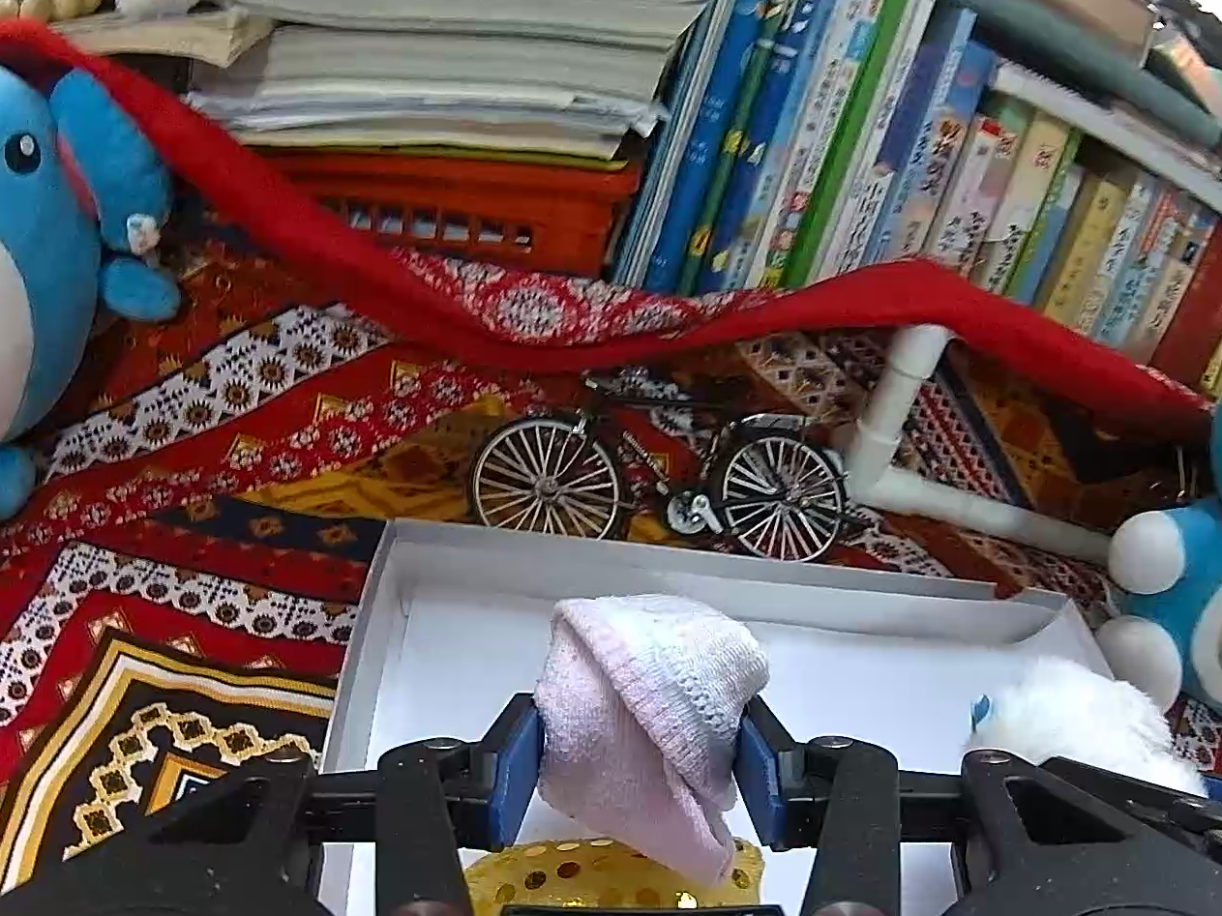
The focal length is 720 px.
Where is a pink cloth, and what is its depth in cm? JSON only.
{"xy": [643, 688], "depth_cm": 13.3}
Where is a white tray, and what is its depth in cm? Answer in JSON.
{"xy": [879, 658], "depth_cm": 28.7}
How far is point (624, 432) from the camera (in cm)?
31.7
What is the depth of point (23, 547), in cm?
22.2
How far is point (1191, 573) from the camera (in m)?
0.273
